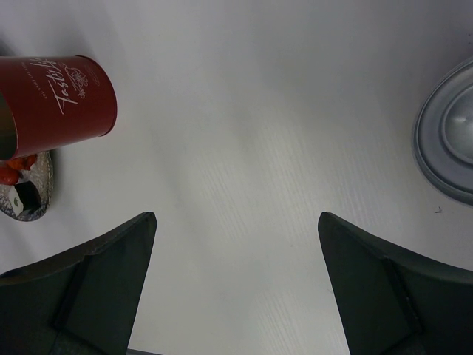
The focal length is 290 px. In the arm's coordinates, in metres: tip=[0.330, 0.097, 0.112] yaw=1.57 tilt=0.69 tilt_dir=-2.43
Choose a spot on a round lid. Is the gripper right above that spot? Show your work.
Round lid: at (444, 126)
Where the gripper would land: (296, 164)
Offset right in the picture ~ 0.092 m
Offset up in the picture ~ 0.039 m
Picture right, in the arm's axes = (cos(yaw), sin(yaw)) = (cos(1.57), sin(1.57)) = (0.001, 1.000)
Picture up, in the arm's axes = (-sin(yaw), cos(yaw)) = (-1.000, 0.001)
Move = offset right * picture right + offset up * picture up = 0.092 * (0.001, 1.000) + 0.039 * (-1.000, 0.001) = (-0.039, 0.092) m
New position = tip + move = (0.330, 0.097) + (-0.039, 0.092) = (0.291, 0.189) m
Length of the move = sqrt((-0.039)**2 + 0.092**2) = 0.100 m
Lined up (within 0.02 m)? 0.100 >= 0.02, so no
